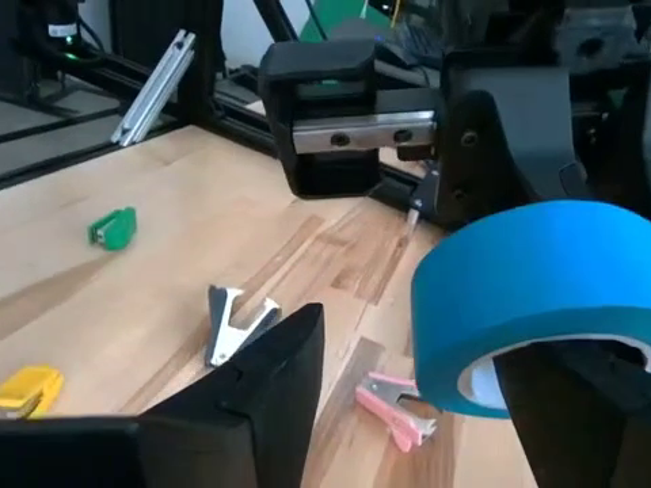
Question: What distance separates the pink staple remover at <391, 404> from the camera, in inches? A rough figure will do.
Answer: around 11in

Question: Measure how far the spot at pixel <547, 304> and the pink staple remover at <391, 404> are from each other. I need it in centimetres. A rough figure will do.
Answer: around 21cm

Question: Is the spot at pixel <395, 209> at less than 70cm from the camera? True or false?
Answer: true

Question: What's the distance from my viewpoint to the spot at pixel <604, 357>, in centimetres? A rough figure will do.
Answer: around 7cm

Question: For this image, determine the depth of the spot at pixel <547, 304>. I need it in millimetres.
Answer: around 76mm

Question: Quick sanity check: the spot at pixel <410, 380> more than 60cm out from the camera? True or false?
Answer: false

